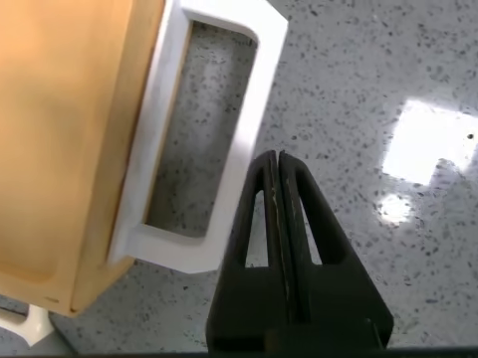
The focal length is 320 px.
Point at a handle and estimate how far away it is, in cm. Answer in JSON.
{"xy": [188, 254], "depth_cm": 17.3}
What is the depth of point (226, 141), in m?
0.207
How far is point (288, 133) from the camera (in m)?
0.202
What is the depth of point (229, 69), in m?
0.201
